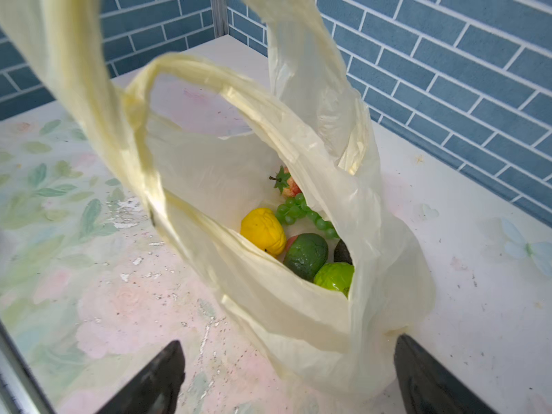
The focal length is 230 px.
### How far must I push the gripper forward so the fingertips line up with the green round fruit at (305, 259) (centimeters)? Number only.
20.5

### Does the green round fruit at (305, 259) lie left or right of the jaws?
right

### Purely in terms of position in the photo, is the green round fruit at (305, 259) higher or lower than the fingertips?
higher

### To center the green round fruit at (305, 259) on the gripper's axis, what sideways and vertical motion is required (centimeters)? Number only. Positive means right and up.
(3.0, -11.1)

